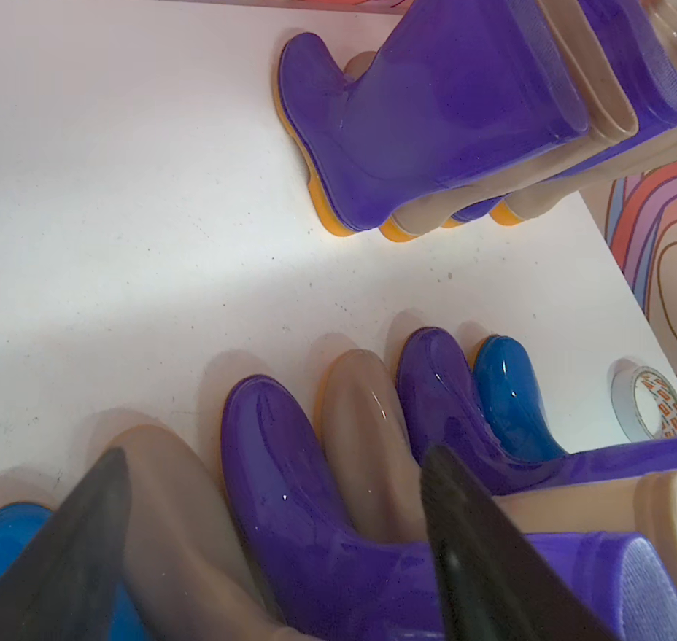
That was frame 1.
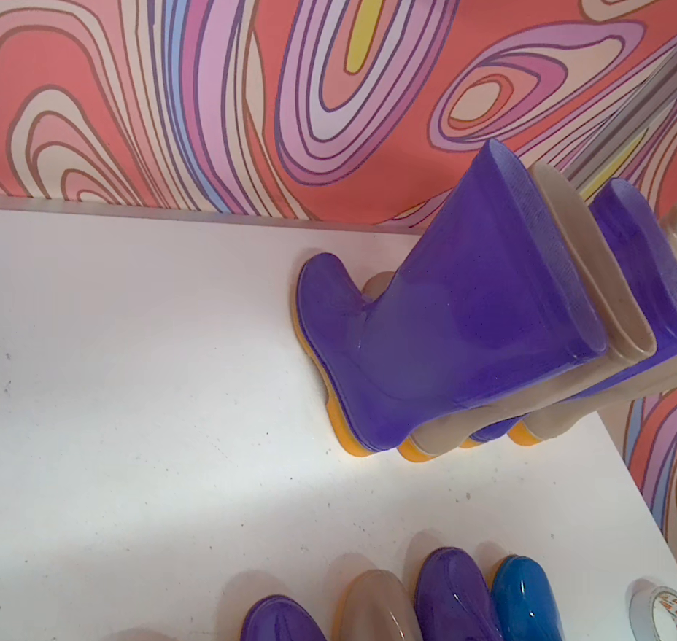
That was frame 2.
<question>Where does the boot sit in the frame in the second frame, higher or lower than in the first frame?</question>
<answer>lower</answer>
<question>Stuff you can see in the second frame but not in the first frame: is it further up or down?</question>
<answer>up</answer>
